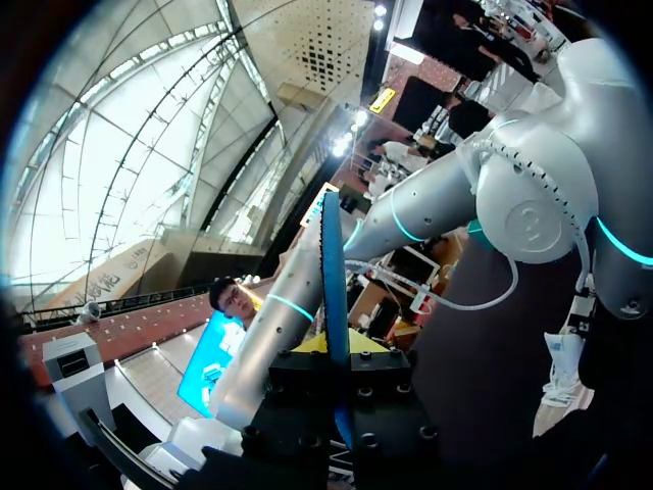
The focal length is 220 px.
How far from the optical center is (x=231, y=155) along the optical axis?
14.804 ft

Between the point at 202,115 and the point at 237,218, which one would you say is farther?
the point at 237,218

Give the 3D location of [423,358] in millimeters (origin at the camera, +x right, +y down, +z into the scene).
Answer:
(320, 418, 718)

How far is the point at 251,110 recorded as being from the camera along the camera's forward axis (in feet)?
13.753

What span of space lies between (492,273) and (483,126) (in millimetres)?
1671

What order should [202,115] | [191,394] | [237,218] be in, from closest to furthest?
[191,394] < [202,115] < [237,218]

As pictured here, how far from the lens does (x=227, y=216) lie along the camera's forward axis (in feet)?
17.405

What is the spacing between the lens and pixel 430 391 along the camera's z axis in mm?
556

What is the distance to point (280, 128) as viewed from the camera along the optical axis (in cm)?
542.3

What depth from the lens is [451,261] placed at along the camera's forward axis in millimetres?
2390

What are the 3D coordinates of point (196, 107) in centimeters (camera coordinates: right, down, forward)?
(-290.6, -287.4, 283.4)

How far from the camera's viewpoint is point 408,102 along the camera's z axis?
16.293ft

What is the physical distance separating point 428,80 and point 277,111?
4.529 meters

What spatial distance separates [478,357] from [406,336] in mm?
1440

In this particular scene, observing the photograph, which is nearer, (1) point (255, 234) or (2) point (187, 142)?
(2) point (187, 142)

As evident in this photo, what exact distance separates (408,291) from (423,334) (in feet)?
5.785

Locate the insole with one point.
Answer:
(332,265)

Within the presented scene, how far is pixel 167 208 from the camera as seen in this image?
11.378ft
